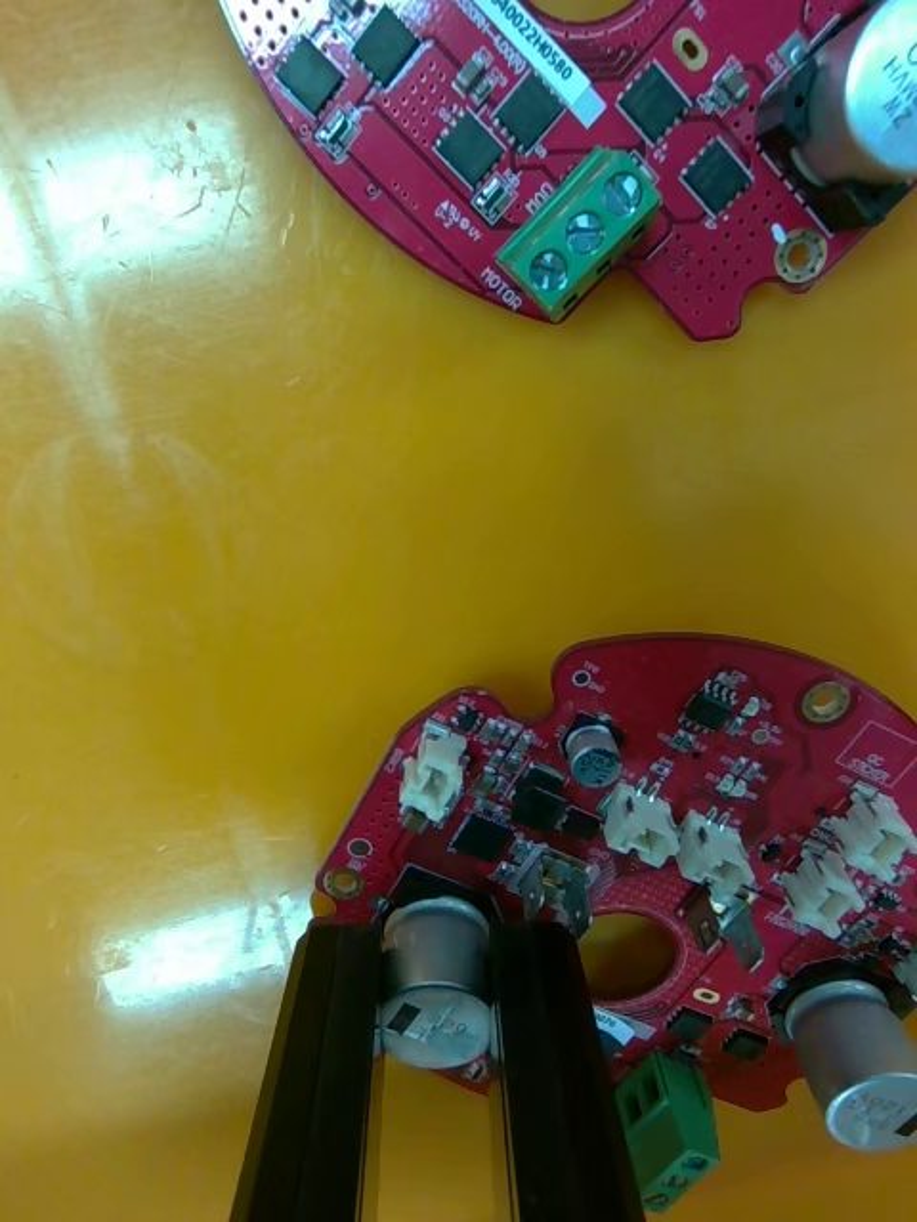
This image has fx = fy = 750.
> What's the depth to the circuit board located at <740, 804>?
About 9.9 centimeters
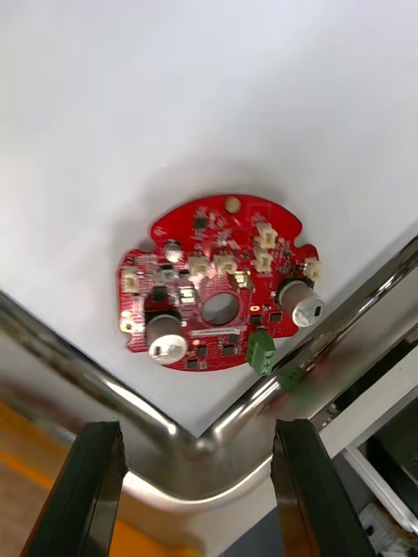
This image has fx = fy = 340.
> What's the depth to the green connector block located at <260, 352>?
About 16.2 centimeters
